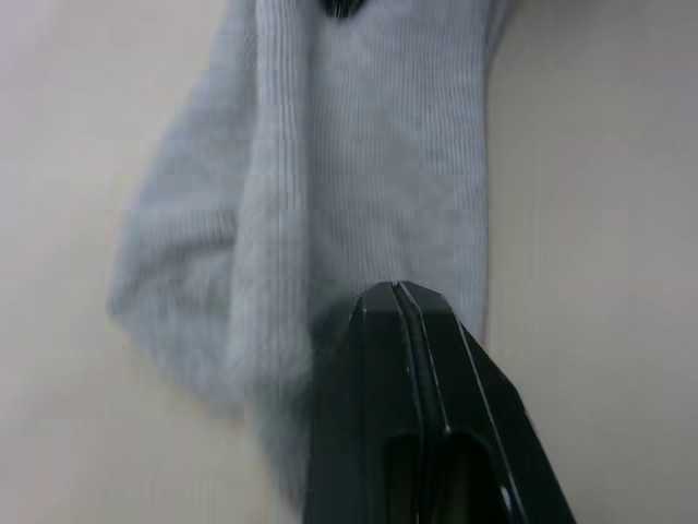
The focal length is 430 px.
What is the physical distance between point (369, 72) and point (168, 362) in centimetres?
8.4

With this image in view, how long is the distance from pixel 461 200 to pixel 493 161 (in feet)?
0.050

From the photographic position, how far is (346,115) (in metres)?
0.105

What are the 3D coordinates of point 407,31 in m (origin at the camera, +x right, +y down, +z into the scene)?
(0.016, -0.062, 0.114)

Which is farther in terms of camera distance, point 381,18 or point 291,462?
point 381,18

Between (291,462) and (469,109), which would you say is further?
(469,109)

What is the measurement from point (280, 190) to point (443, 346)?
4.6 cm

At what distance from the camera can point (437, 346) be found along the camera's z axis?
6.5cm

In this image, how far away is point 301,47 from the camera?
10.5 centimetres

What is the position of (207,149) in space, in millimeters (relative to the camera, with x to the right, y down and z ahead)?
(-34, -28, 104)

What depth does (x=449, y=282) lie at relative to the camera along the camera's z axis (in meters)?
0.098

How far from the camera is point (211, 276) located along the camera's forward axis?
0.092m

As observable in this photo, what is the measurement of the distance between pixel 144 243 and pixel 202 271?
1.6cm

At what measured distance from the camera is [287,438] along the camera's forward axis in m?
0.074

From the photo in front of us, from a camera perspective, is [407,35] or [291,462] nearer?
[291,462]

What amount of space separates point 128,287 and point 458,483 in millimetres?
78

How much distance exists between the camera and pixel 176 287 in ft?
0.303

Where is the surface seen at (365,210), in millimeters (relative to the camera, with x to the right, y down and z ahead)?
(4, -12, 100)

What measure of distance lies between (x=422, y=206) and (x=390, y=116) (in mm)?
25

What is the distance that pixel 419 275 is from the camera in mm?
98

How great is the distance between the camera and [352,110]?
0.106 metres
